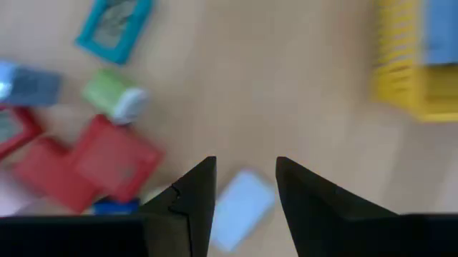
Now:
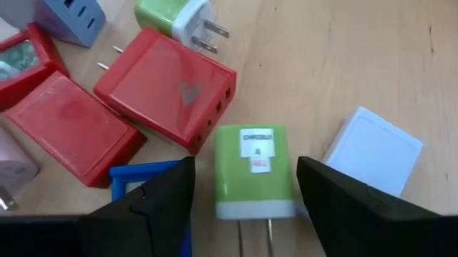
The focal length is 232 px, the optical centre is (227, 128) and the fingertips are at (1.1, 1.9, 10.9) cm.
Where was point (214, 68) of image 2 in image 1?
[145, 154]
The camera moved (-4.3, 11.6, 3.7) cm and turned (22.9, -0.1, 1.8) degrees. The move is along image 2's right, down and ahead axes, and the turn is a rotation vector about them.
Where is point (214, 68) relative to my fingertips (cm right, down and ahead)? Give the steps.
In image 1: (145, 154)
Lens distortion: small
With the camera's turn undone = (145, 154) rotated by (-22.9, 0.1, -1.8) degrees = (136, 261)
Parallax in y = 261 - 68 = 193 px
Pixels from centre = 261 - 128 = 133 px
Depth = (focal length × move down - pixels from centre × move ahead) / parallax = (232 × 11.6 - 133 × 3.7) / 193 = (2691.2 - 492.1) / 193 = 2199.1 / 193 = 11.4 cm
Right of the camera = (x - centre x) × depth / focal length = (214 - 227) × 11.4 / 232 = -0.6 cm
Down from the camera = (y - centre y) × depth / focal length = (68 - 128) × 11.4 / 232 = -2.9 cm
From the fingertips = (right, down, depth) - fingertips = (-0.6, -2.9, 11.4) - (1.1, 1.9, 10.9) = (-1.7, -4.8, 0.5) cm
Between the fingers? no
